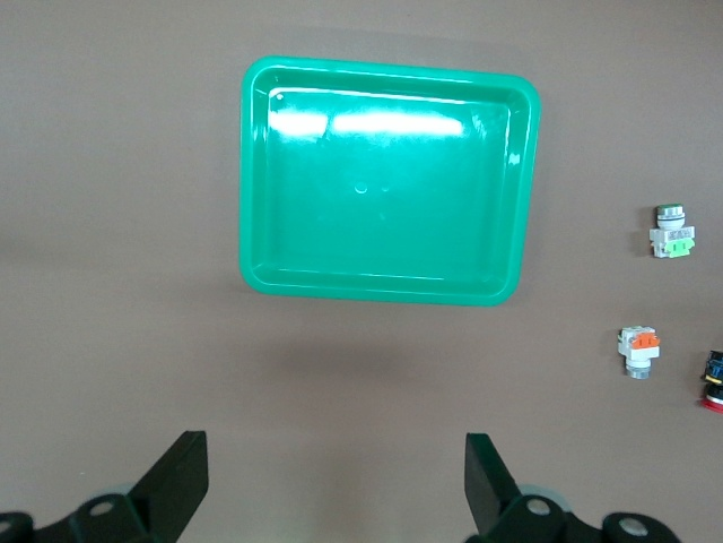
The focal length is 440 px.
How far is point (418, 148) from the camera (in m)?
0.514
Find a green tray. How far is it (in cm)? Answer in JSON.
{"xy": [384, 192], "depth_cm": 52.3}
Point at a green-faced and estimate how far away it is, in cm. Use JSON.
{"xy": [671, 231], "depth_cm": 52.3}
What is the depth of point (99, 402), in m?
0.563
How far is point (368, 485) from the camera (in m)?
0.602
